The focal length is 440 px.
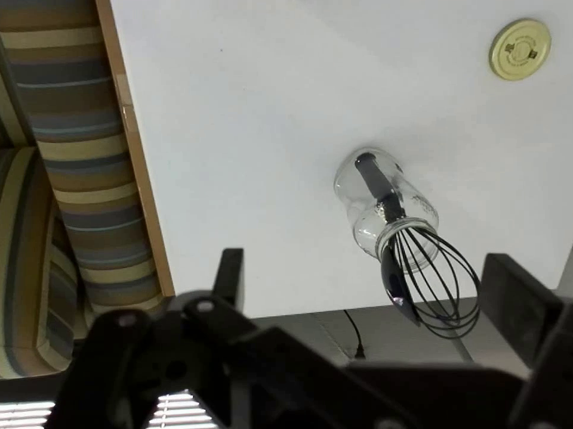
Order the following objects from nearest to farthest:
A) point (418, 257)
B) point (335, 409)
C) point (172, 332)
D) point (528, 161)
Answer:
point (335, 409) < point (172, 332) < point (418, 257) < point (528, 161)

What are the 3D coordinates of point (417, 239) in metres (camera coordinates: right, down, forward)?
(0.125, 0.024, 0.419)

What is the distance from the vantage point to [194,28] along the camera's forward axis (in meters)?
0.469

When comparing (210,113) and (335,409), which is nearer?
(335,409)

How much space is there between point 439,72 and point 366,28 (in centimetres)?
10.4

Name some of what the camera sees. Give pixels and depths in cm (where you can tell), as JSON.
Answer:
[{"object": "whisk", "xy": [440, 280]}, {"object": "yellow-green disc", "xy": [520, 49], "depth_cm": 50.4}, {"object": "black utensil", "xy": [397, 283], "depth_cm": 39.9}]

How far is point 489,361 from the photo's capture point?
114.3 centimetres

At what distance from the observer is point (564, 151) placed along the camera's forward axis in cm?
58.9

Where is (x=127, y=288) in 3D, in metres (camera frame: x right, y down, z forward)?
(-0.255, 0.119, 0.700)

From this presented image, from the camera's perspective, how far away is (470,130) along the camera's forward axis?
56.1 centimetres

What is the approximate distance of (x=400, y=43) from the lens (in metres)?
0.497

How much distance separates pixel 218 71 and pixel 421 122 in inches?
10.08

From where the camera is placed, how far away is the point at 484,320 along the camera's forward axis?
124.1 centimetres

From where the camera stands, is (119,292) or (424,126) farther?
(119,292)

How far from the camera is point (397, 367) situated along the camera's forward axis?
9.6cm

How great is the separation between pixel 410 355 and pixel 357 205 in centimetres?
77.8

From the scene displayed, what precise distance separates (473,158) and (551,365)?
21.34 inches

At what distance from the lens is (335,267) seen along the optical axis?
656 millimetres
